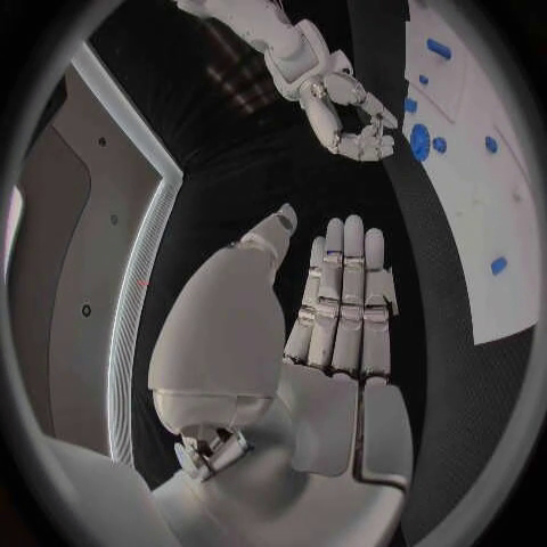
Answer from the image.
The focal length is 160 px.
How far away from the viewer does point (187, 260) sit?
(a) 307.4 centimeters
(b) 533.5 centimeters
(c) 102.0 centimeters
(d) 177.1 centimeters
c
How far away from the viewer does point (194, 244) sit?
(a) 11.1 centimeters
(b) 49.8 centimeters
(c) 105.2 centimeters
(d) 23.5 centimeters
c
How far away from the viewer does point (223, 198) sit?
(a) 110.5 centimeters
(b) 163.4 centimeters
a
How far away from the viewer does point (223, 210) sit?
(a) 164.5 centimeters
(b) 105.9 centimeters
b
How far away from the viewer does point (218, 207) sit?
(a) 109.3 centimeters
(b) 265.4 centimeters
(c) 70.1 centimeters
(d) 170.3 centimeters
a
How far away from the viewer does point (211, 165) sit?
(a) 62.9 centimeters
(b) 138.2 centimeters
b
